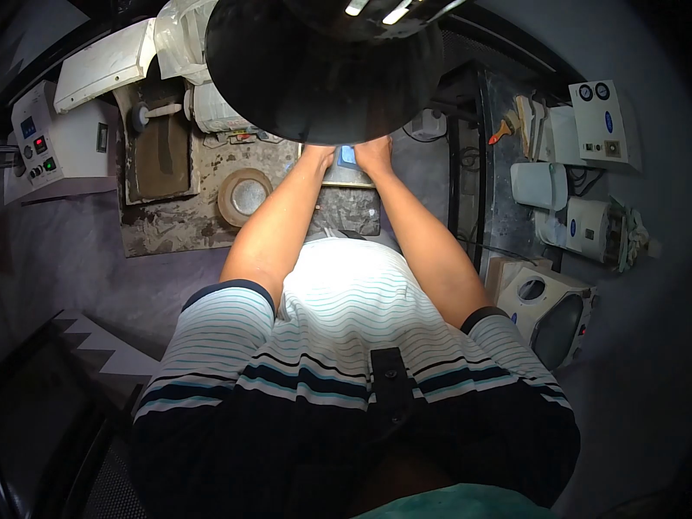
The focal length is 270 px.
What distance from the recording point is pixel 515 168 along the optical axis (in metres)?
0.712

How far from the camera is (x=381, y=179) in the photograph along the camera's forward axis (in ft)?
1.547

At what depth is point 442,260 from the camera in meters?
0.389

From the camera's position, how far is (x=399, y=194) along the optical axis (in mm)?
450

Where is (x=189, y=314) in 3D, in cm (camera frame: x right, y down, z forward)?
(-17.5, 6.1, 25.8)

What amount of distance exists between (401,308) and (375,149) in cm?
30.9

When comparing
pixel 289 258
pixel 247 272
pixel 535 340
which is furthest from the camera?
pixel 535 340

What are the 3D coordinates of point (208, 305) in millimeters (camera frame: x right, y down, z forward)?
(-148, 49, 257)

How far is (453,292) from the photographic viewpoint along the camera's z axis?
37.2cm

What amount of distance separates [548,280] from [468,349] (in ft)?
2.026

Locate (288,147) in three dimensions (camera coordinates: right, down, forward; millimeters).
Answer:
(-132, -269, 585)

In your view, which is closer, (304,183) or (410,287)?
(410,287)

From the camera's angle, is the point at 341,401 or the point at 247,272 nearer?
the point at 341,401

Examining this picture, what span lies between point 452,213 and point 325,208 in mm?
969

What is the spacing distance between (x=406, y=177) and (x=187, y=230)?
3.836 ft

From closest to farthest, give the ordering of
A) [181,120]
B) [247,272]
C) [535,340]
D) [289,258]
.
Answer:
[247,272], [289,258], [181,120], [535,340]

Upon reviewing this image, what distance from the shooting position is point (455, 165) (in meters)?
1.311

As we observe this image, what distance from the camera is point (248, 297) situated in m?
0.272

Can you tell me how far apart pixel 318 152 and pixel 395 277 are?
0.896 feet

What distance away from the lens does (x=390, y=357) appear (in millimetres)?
248

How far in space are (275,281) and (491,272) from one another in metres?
0.734

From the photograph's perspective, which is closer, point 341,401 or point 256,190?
point 341,401

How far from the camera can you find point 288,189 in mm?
409
